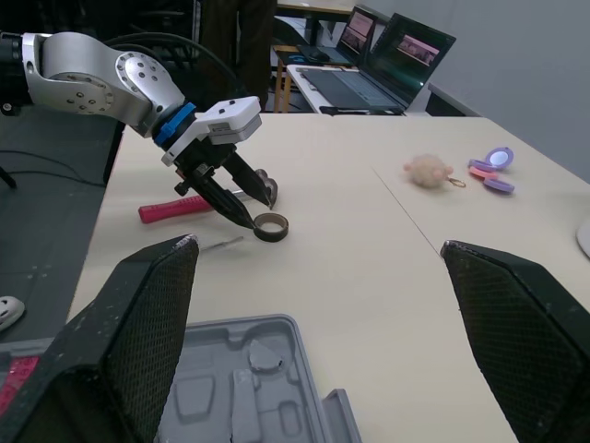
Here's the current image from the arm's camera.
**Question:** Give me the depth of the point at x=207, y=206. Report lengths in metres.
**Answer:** 0.449 m

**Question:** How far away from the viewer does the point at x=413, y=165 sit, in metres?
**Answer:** 0.565 m

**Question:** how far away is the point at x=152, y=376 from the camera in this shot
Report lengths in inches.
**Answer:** 2.7 in

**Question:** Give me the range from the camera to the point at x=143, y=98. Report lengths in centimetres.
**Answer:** 33.7 cm

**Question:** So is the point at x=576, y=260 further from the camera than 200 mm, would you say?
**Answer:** yes

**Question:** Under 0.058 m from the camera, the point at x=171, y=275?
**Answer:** no

